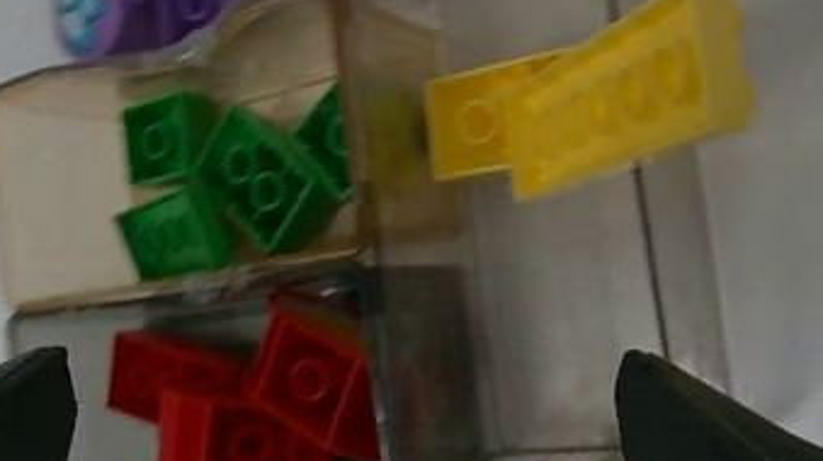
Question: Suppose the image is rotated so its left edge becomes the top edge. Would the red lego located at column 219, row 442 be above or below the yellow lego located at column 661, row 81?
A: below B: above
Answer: B: above

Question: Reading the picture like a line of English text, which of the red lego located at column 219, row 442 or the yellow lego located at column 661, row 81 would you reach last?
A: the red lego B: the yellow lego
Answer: B: the yellow lego

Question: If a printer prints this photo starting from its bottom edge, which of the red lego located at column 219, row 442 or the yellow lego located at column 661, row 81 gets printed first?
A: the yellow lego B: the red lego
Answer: B: the red lego

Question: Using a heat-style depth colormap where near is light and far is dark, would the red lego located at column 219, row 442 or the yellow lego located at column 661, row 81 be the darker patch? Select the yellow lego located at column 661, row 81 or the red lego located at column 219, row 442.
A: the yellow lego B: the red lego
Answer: B: the red lego

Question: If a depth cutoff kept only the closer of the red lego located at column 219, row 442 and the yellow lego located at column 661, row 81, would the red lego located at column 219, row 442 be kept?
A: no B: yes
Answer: A: no

